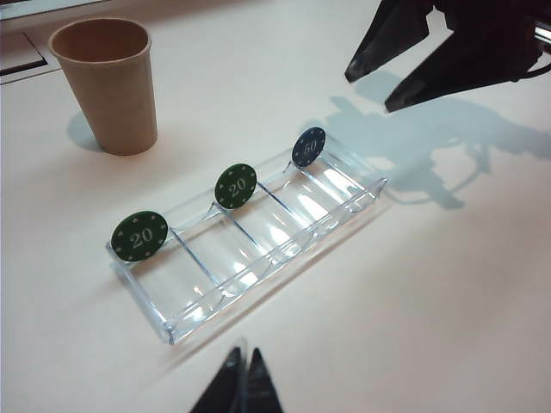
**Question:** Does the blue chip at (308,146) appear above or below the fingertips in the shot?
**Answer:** above

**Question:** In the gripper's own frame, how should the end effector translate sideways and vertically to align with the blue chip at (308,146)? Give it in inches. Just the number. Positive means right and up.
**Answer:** +1.2, -1.6

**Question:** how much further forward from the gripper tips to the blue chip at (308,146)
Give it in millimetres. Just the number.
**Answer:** 265

